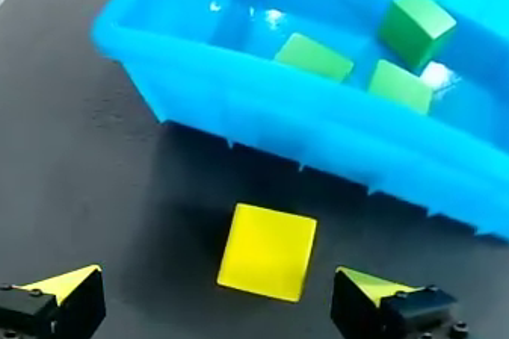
If a reach ended at the green cube at (419, 27) instead of the yellow cube at (271, 241), which way must the arm go to fix it, right or left?
Answer:
Left
If the stray cube at (301, 52) and the green cube at (419, 27) traded places, would the green cube at (419, 27) then be on the right or left of the stray cube at (301, 52) in the photo?
Answer:
Left
If you pan a magnifier upward starting at the photo's bottom edge, which of the yellow cube at (271, 241) or the stray cube at (301, 52) does it pass over first?
Answer:
The yellow cube
